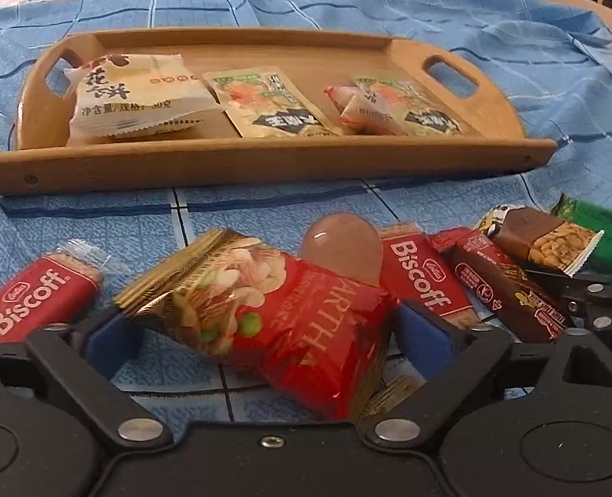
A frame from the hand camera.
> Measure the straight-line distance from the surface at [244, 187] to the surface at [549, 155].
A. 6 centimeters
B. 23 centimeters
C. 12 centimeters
B
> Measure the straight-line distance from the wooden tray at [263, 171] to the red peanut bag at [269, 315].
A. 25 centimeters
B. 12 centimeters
B
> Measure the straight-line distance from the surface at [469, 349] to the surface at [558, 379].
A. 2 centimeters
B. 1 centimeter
A
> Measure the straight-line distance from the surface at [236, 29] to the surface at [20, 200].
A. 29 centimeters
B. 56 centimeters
A
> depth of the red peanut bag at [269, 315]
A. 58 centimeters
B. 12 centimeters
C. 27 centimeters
B
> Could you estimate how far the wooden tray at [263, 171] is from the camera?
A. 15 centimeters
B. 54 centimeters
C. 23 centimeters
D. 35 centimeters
C
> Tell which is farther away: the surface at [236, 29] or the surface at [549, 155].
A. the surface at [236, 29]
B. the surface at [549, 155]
A
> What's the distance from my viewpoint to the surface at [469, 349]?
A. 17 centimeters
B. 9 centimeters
B
